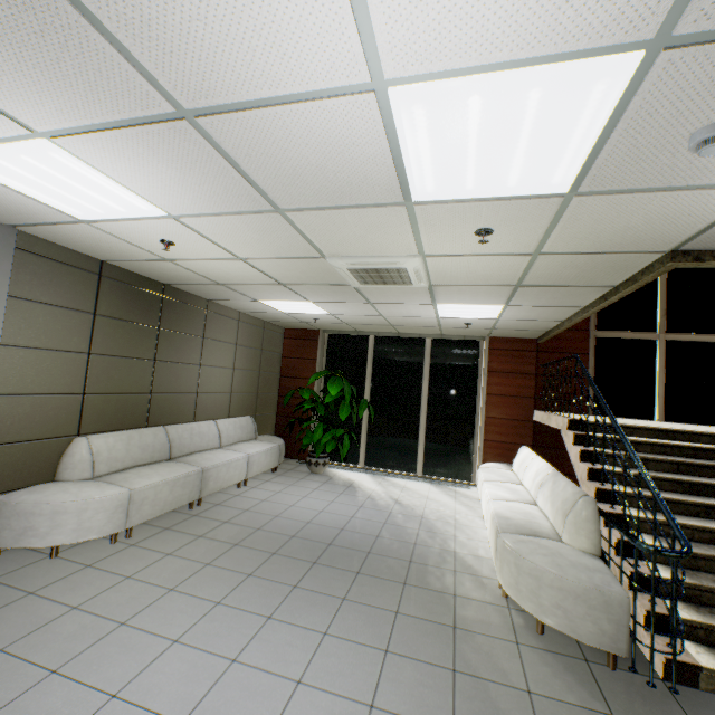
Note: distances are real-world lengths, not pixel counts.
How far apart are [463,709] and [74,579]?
3459 mm

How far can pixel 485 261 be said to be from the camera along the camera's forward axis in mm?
3471

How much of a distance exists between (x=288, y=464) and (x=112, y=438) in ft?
14.1

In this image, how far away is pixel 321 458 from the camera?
764 cm

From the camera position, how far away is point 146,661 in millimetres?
2453

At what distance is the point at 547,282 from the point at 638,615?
316cm

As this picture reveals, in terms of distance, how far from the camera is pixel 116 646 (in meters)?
2.57

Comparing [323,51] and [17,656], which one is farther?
[17,656]

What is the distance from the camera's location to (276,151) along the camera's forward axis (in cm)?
203

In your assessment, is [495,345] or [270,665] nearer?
[270,665]

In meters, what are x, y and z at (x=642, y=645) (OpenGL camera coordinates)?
(2.14, -2.15, -2.68)

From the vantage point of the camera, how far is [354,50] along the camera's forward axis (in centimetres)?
138

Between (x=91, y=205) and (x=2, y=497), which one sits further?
(x=2, y=497)

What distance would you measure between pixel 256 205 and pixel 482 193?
63.5 inches

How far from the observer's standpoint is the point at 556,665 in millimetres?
2734

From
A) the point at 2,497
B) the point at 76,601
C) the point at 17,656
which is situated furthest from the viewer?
the point at 2,497

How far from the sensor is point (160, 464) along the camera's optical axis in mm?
5129

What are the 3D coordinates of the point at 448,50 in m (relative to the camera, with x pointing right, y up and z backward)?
(0.34, 1.15, -1.34)

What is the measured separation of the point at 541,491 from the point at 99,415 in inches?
227

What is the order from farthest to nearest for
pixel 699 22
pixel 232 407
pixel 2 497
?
pixel 232 407 → pixel 2 497 → pixel 699 22

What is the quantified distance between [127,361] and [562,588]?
18.3 ft

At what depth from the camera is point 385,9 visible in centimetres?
121

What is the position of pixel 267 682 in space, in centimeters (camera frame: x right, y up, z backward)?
(-60, -215, -237)
